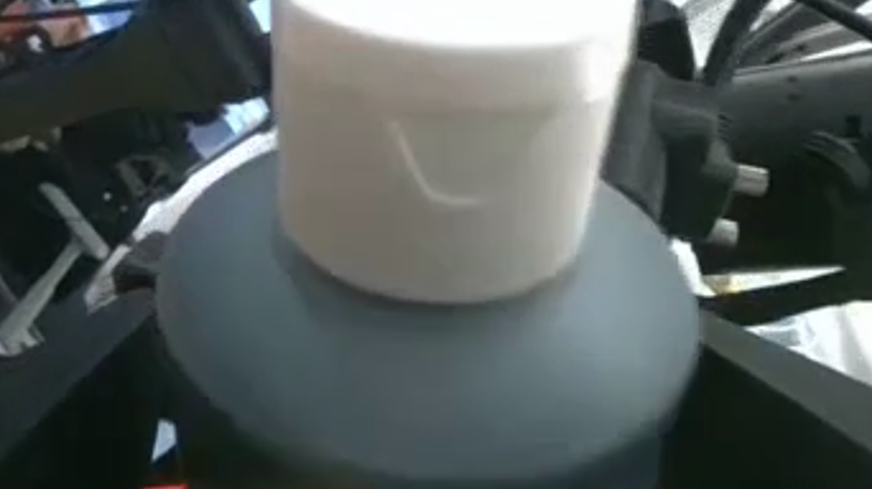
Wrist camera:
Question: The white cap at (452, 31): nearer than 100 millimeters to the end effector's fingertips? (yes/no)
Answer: Yes.

